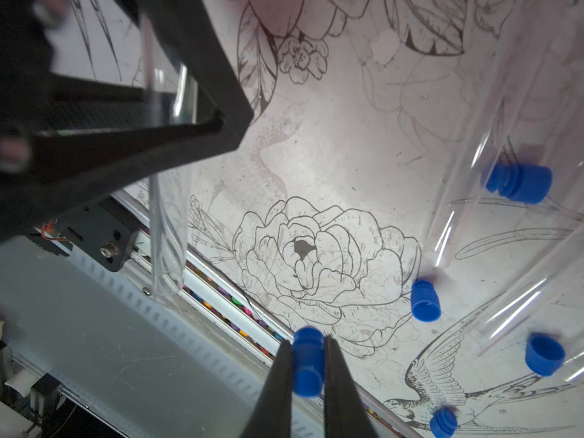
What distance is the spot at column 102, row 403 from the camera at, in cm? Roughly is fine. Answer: 48cm
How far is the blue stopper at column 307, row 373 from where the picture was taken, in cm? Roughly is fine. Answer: 8cm
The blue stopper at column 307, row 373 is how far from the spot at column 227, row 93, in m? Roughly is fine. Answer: 0.09m
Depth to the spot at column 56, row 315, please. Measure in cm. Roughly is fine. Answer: 35cm
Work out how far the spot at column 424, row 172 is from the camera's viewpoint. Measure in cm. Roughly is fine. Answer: 12cm
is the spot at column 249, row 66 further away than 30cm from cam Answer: No
